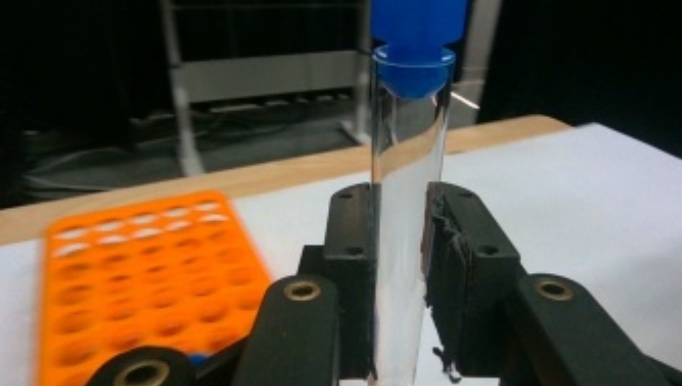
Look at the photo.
Input: Work out how far the rack near (145, 276) is from the tube near (407, 195). Tell me briefly.
Output: distance from the rack near (145, 276) to the tube near (407, 195) is roughly 0.24 metres
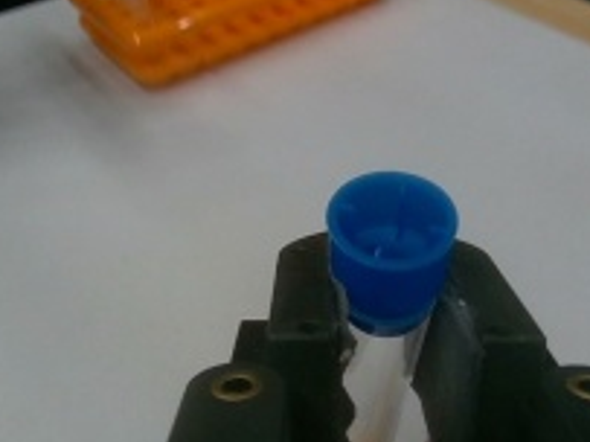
Input: Work out how far the spot at pixel (434, 94) is from the spot at pixel (236, 440). Tell me briefly.
Output: distance from the spot at pixel (434, 94) to the spot at pixel (236, 440) is roughly 0.41 metres
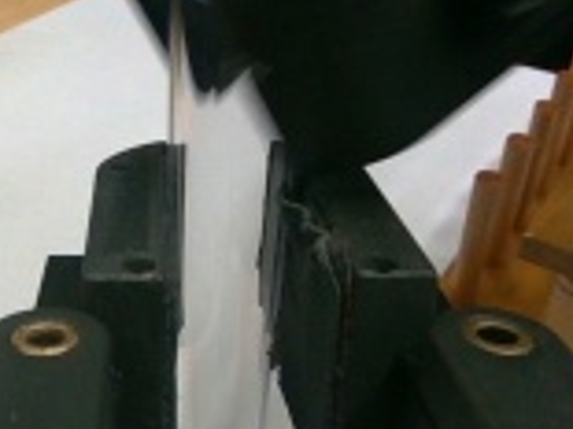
Input: Work out how far the spot at pixel (31, 134) is from the spot at pixel (164, 212). Tell me briefly.
Output: distance from the spot at pixel (31, 134) to the spot at pixel (164, 212) is roughly 0.36 metres
